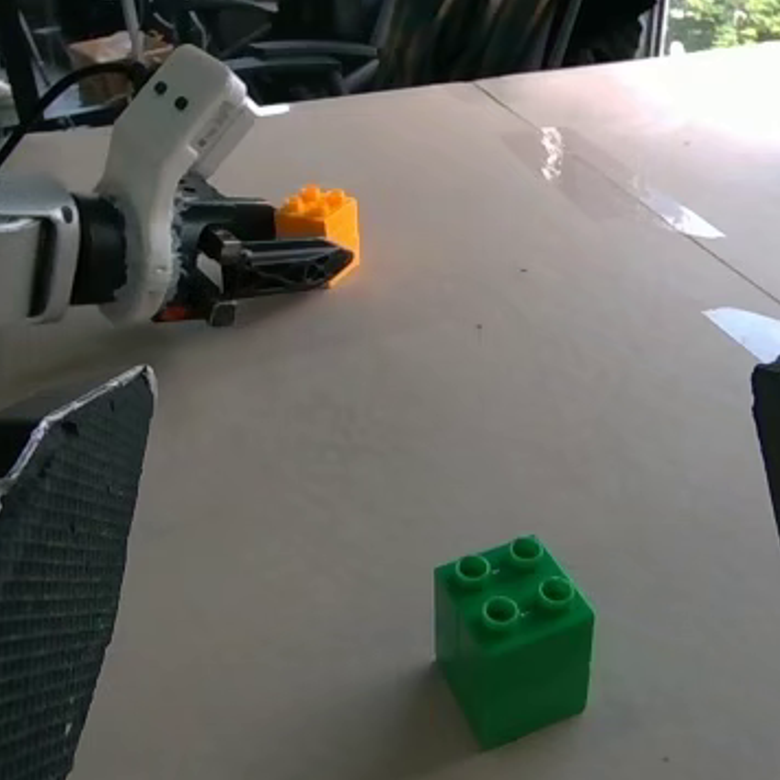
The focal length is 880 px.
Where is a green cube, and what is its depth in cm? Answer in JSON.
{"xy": [513, 621], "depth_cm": 21.0}
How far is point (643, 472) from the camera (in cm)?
31.2
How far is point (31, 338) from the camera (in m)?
0.418
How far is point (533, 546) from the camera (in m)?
0.232
